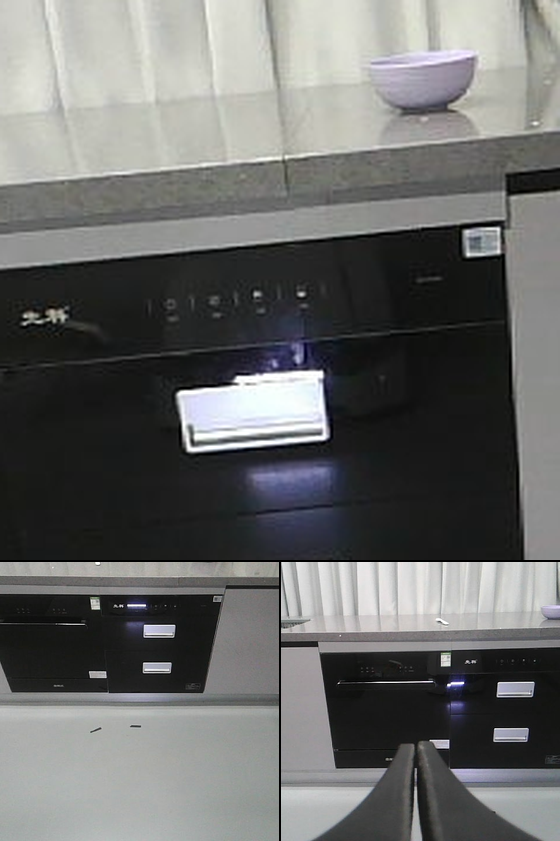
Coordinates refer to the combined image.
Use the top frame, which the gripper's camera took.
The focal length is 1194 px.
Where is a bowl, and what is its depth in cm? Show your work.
Pixel: (422, 77)
Edges: (375, 87), (473, 78)
Span in pixels = sqrt((473 - 375)^2 + (87 - 78)^2) = 98 px
Actual span: about 11.3 cm
Distance from the camera = focal length * actual span / span in pixels = 1194 * 11.3 / 98 = 137.7 cm
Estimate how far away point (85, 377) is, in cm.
130.8
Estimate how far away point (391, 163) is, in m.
1.21
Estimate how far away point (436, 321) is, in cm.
129.2
